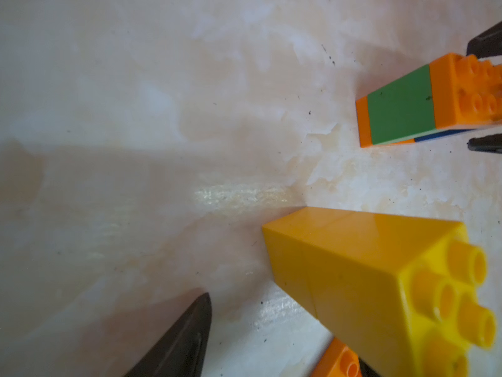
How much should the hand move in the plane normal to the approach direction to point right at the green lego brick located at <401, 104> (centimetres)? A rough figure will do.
right 7 cm, up 7 cm
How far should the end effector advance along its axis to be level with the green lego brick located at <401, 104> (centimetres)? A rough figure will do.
6 cm
